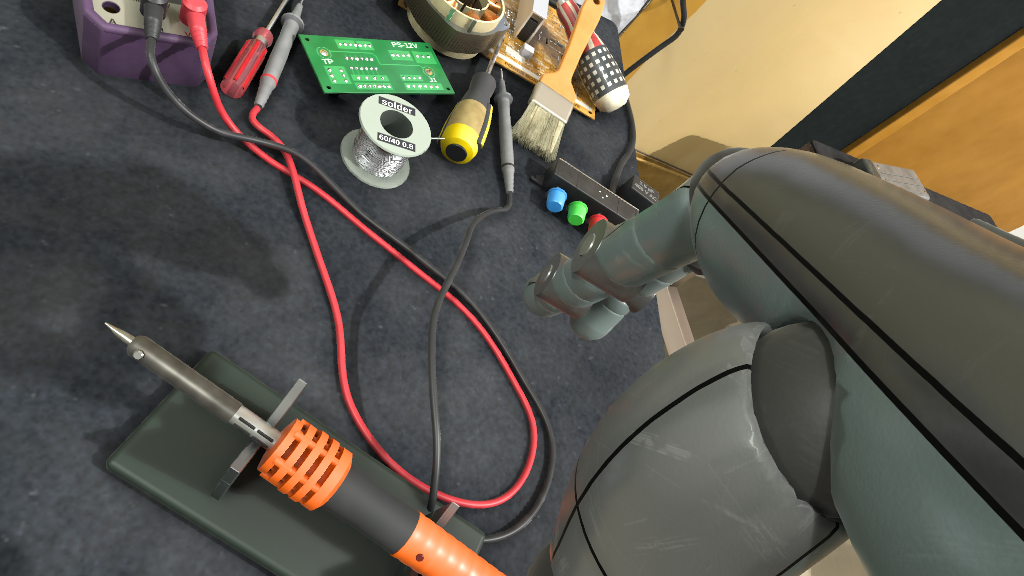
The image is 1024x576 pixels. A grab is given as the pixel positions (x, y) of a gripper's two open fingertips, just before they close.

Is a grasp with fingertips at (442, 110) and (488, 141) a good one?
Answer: Yes

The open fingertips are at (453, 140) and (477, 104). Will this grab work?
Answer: No

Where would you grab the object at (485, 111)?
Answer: [[436, 103], [494, 140]]

